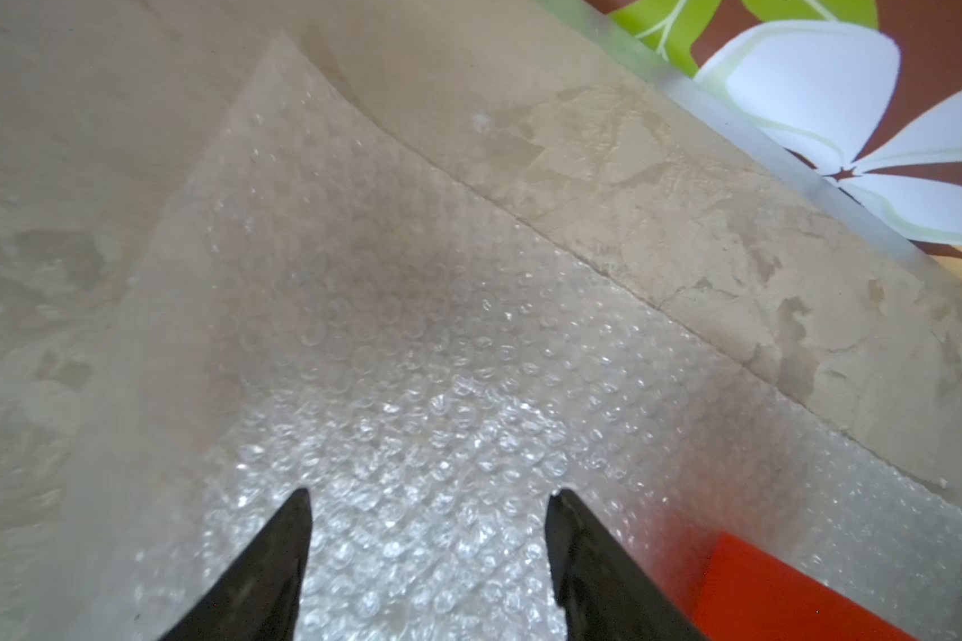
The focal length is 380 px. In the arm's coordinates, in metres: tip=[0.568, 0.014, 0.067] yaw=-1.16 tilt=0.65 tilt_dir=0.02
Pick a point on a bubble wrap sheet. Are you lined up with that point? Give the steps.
Bubble wrap sheet: pixel (363, 343)
Where the gripper would land if it went straight down: (400, 461)
Gap right in the picture ≈ -0.014 m
Gap up in the picture ≈ 0.040 m
Picture right, in the arm's axes = (cos(yaw), sin(yaw)) = (cos(-1.16), sin(-1.16)) = (0.399, -0.917)
Picture up, in the arm's axes = (-sin(yaw), cos(yaw)) = (0.917, 0.399)
Move = gap right * picture right + gap up * picture up = -0.014 * (0.399, -0.917) + 0.040 * (0.917, 0.399) = (0.031, 0.029) m
Goal = tip + move = (0.568, 0.014) + (0.031, 0.029) = (0.599, 0.043) m
Length of the move = sqrt(0.031^2 + 0.029^2) = 0.042 m
Lined up (within 0.02 m)? 0.042 >= 0.02, so no
